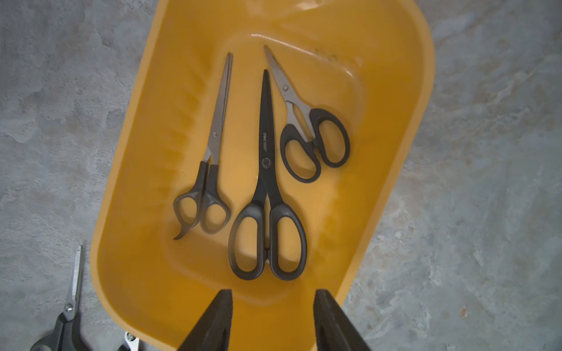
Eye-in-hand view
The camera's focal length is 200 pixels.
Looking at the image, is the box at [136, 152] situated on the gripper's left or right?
left
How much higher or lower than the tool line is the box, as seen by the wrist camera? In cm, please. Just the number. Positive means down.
-4.6
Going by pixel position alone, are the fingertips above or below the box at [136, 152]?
below
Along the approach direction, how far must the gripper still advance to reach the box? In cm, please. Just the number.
6.9
